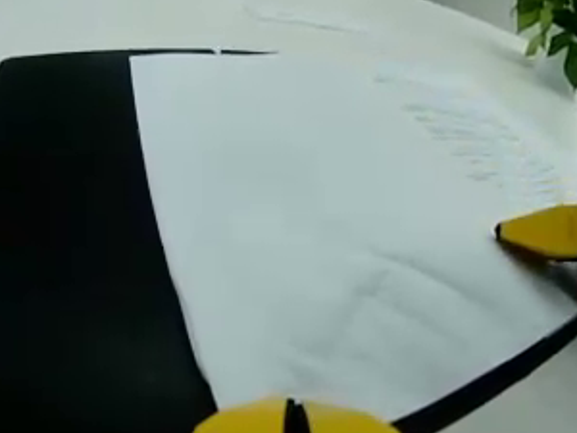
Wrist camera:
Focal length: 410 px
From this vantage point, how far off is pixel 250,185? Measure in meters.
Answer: The camera is 0.199 meters from pixel 250,185.
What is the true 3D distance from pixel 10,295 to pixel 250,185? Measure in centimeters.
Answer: Best guess: 12.2 centimeters.
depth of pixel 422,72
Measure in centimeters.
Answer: Maybe 40.8 centimeters.
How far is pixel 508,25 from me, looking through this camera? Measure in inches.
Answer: Roughly 89.0 inches.
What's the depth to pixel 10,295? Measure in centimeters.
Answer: It's about 12.3 centimeters away.
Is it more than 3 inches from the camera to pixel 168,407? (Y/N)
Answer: Y
